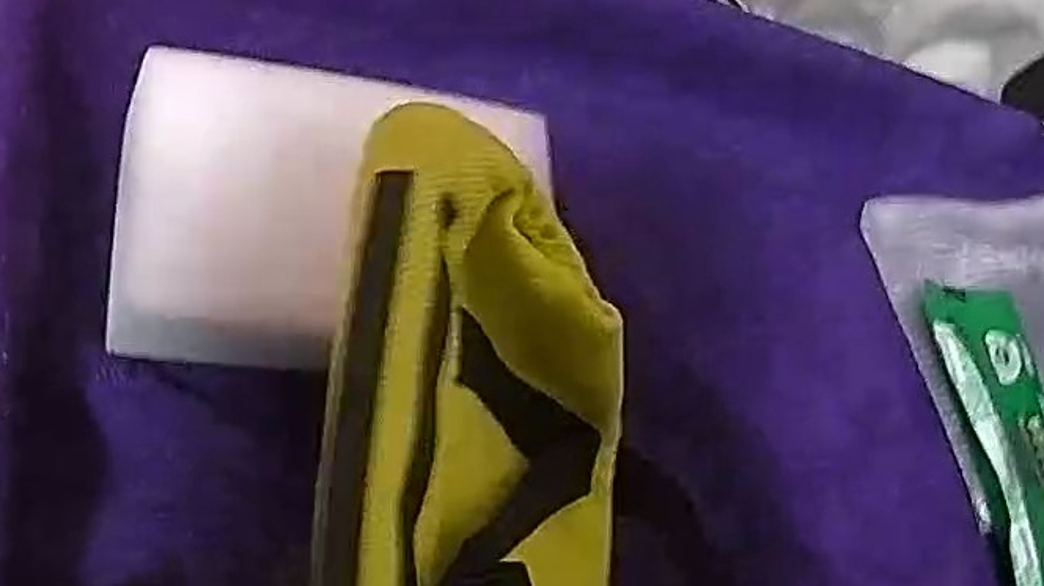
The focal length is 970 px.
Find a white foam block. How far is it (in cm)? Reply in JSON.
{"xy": [222, 214], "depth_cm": 16.1}
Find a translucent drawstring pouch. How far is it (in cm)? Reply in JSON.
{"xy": [992, 261], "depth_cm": 27.5}
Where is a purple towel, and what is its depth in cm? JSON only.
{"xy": [164, 448], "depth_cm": 17.0}
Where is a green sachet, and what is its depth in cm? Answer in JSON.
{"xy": [1027, 495], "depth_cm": 23.5}
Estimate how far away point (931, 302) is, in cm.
25.7
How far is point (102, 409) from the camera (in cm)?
16.8
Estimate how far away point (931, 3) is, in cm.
25.6
